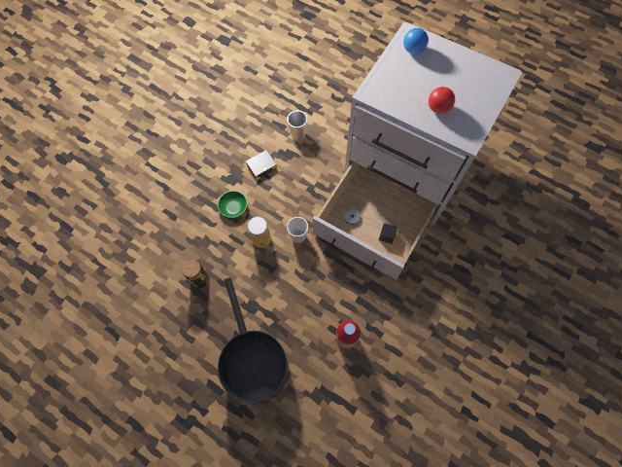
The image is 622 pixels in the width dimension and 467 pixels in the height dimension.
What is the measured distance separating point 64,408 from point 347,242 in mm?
1001

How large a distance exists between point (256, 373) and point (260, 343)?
8.9cm

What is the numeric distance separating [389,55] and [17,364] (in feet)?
4.807

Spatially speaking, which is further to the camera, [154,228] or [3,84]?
[3,84]

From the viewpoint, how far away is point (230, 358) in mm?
1452

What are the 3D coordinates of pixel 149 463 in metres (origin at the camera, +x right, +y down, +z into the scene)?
(-0.470, 0.667, 1.352)

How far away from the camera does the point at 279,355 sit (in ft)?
4.769

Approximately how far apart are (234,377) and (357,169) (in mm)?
811

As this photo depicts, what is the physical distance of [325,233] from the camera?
1518 millimetres

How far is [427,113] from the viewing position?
123.4 cm

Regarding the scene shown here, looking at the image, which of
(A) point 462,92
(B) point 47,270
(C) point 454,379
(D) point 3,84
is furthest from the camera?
(D) point 3,84

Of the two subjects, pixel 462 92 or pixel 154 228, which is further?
pixel 154 228

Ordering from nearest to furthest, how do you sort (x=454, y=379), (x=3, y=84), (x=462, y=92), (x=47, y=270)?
(x=462, y=92)
(x=454, y=379)
(x=47, y=270)
(x=3, y=84)

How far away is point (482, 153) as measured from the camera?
170.5 centimetres

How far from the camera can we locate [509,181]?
1.662 m

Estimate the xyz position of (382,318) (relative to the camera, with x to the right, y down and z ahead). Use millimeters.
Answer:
(226, 270, 1495)

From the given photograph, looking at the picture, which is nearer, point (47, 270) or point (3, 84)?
point (47, 270)

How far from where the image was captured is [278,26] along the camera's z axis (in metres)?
1.937

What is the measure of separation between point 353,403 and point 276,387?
0.234 m

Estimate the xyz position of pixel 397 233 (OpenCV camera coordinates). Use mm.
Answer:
(291, -1, 1582)

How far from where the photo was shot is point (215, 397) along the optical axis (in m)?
1.415

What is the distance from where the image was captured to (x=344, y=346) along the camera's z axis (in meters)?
1.425

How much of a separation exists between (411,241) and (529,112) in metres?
0.701
